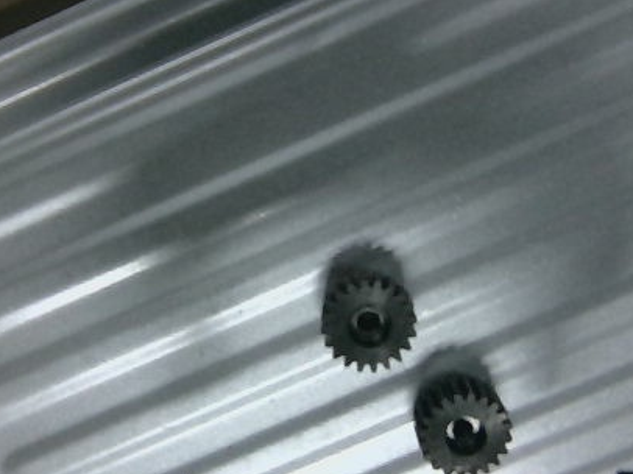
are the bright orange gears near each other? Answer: the gears are near each other, but they're dark grey rather than orange.
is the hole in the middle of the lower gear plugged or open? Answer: it's open
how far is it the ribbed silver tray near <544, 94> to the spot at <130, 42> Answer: roughly 94 mm
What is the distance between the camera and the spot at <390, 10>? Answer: roughly 160 mm
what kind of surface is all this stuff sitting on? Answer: it's a shiny silver metal surface with ridges running across it.
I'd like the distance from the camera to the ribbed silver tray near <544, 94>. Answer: roughly 163 mm
